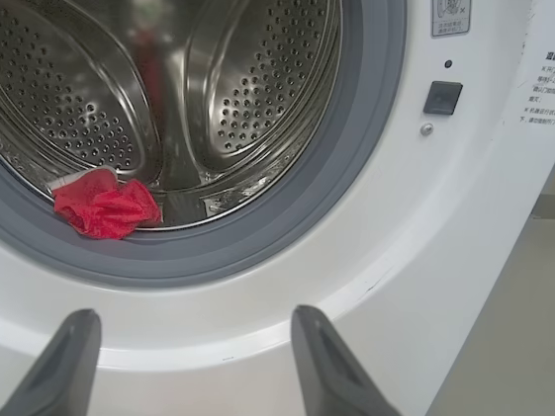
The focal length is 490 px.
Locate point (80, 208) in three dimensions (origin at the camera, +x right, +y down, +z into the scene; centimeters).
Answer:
(-16.2, 0.0, 37.8)

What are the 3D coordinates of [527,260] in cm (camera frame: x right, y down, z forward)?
(49.4, 10.8, 105.0)

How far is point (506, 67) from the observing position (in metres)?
0.33

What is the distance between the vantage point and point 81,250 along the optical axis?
344mm

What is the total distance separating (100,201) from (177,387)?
0.18 meters

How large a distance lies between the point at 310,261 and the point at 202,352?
121mm

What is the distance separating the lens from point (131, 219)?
1.298ft

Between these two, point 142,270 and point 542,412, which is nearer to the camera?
point 142,270

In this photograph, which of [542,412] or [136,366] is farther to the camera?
[542,412]

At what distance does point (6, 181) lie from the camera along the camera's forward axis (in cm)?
33.7

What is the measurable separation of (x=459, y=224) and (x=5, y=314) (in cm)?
35.3

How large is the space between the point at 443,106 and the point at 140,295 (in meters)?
0.26

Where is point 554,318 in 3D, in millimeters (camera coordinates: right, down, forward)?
(466, 191, 889)

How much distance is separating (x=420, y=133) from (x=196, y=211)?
7.09 inches

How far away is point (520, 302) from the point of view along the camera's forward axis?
91.4 cm

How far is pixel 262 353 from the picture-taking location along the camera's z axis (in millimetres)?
400

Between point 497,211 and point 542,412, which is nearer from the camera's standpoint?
point 497,211

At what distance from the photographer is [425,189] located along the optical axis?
0.37 meters

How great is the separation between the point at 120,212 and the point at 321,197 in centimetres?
16.9

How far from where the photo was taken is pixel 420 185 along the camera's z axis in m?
0.37

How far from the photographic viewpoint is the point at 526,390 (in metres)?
0.73
